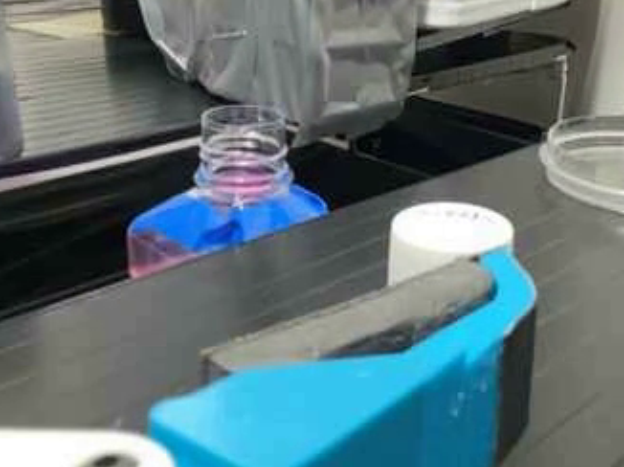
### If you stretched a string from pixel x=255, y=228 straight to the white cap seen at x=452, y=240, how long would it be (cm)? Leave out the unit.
9.8

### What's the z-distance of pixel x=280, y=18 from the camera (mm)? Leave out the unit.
434

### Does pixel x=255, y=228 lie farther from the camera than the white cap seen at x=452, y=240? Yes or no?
Yes

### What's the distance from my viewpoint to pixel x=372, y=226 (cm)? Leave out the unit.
32.5

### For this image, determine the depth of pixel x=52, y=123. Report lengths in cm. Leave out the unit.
44.4

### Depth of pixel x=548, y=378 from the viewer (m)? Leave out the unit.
0.227

